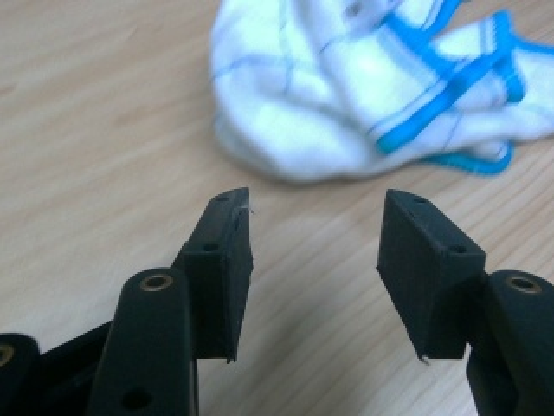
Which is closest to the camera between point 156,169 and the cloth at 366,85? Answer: The cloth at 366,85 is closer to the camera.
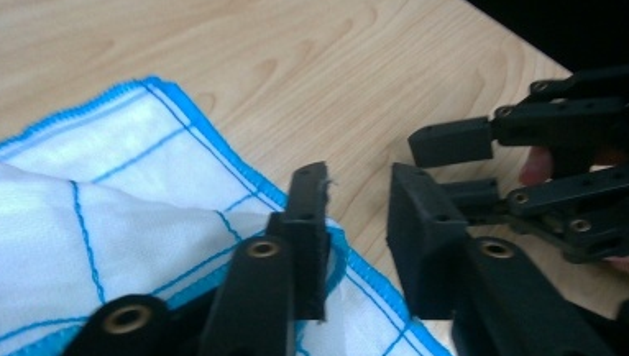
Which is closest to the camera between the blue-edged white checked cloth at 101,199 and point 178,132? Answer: The blue-edged white checked cloth at 101,199 is closer to the camera.
